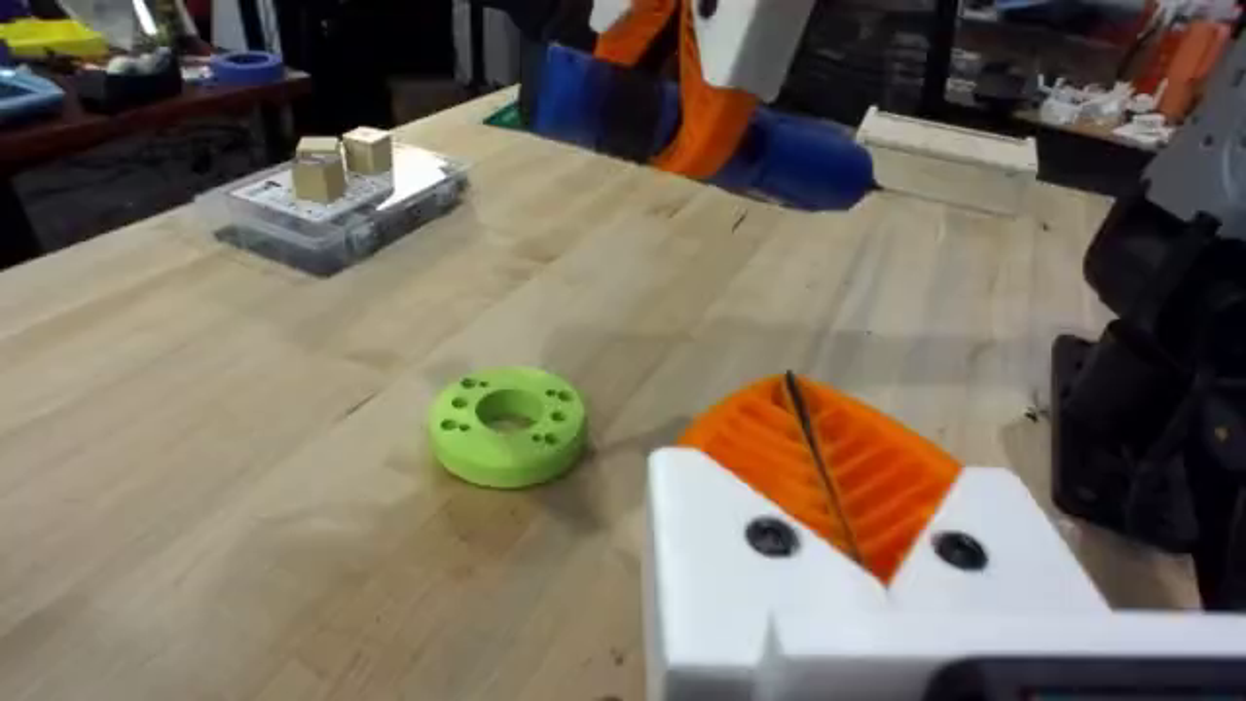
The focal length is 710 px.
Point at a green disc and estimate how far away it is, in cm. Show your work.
Pixel: (509, 431)
Opposite edges: (429, 428), (585, 428)
Span in the image = 585 - 429 = 156 px
Physical span: about 8.3 cm
Depth = focal length * physical span / span in the image = 710 * 8.3 / 156 = 37.8 cm
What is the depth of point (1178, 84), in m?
1.63
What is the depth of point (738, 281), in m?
0.58
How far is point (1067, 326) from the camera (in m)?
0.57
